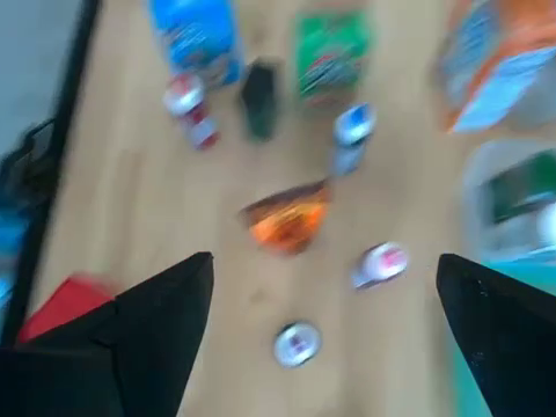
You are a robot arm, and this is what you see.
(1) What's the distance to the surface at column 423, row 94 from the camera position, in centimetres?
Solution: 46.8 centimetres.
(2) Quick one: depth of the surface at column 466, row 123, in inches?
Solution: 12.0 inches.
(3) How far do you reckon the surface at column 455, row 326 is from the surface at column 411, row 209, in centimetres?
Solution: 34.9 centimetres.
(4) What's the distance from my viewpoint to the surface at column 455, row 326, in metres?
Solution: 0.095 metres.
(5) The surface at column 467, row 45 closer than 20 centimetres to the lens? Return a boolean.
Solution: False
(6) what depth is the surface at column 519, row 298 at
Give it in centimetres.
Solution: 7.4 centimetres.
